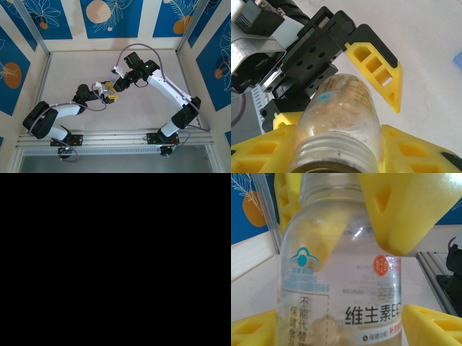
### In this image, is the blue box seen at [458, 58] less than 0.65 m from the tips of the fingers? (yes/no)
yes

